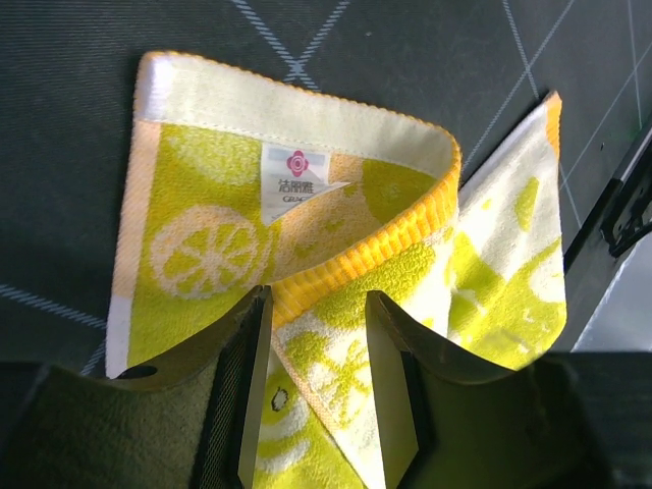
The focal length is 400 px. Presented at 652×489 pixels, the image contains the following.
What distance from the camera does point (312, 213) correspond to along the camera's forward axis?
16.2cm

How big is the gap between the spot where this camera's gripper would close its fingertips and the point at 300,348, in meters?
0.03

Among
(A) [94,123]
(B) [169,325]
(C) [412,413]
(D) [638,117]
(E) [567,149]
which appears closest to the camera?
(C) [412,413]

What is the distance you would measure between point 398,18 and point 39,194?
142mm

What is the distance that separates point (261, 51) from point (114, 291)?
9.2 centimetres

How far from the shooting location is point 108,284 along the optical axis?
0.13 meters

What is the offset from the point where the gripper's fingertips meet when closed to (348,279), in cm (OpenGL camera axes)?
(1.2, 0.6, -0.5)

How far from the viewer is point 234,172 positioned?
0.453 ft

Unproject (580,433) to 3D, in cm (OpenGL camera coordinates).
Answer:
(2.0, -1.5, -3.2)

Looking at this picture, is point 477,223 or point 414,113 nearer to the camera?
point 414,113

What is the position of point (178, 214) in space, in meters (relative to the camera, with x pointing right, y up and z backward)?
(-0.049, 0.011, -0.131)

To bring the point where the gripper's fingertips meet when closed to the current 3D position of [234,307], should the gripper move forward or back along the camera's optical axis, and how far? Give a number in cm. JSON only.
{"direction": "back", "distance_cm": 2.9}

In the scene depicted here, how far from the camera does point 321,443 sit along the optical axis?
0.17 m

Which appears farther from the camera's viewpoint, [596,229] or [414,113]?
[596,229]

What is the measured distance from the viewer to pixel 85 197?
0.12m

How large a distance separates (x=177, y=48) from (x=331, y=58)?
0.184 feet

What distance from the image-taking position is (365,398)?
0.596 ft

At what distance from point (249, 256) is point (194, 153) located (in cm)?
4.4

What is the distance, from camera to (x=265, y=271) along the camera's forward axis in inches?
6.22

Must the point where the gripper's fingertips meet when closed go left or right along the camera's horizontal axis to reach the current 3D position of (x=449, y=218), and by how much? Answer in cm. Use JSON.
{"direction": "right", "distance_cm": 5.3}

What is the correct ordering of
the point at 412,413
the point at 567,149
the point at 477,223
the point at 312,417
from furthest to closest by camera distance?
the point at 567,149 → the point at 477,223 → the point at 312,417 → the point at 412,413

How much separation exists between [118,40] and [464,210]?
7.08 inches

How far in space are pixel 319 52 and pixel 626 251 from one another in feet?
1.29

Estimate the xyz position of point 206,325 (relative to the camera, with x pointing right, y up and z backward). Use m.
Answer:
(-0.045, -0.029, -0.149)

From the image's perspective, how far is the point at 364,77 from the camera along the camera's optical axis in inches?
6.26

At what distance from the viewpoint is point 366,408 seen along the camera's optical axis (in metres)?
0.18
